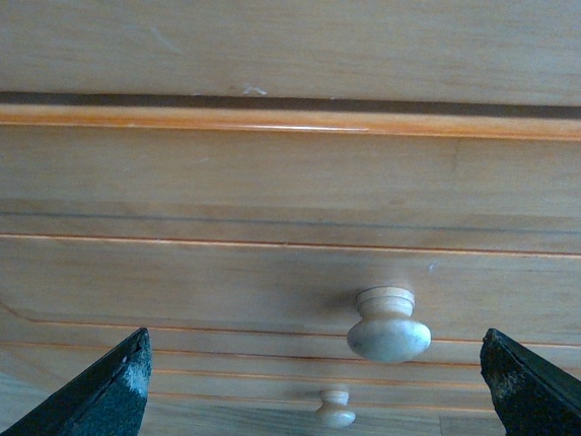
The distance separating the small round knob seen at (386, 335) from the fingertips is 28 millimetres.
